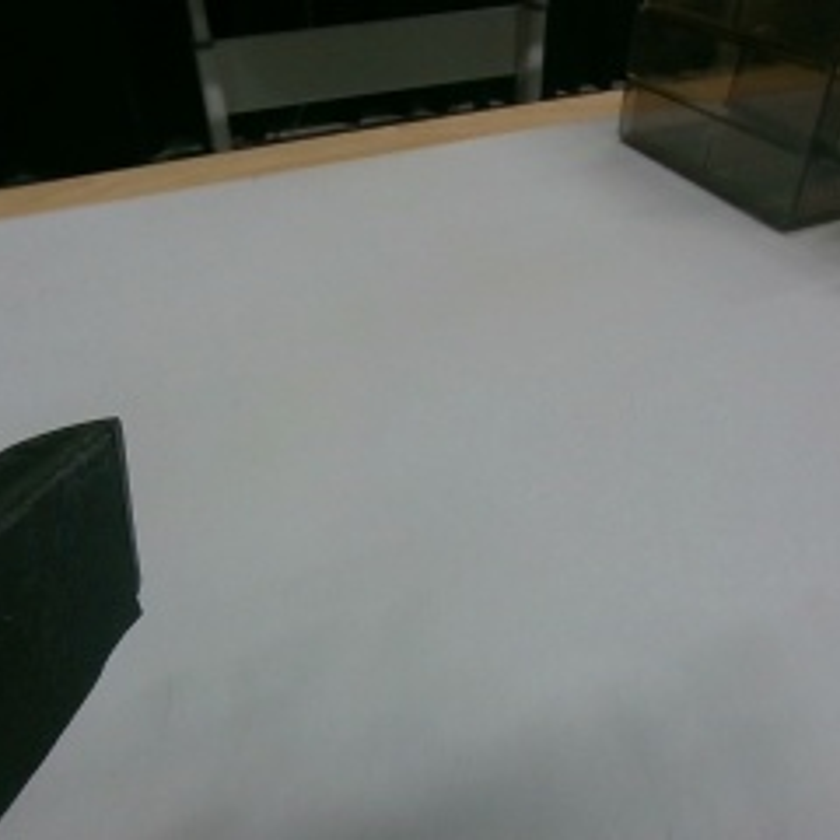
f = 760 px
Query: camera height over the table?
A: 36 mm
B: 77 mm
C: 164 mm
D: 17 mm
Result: C: 164 mm
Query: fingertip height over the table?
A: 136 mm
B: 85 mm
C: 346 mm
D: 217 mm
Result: B: 85 mm
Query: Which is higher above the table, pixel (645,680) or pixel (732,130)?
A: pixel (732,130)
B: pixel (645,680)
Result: A: pixel (732,130)
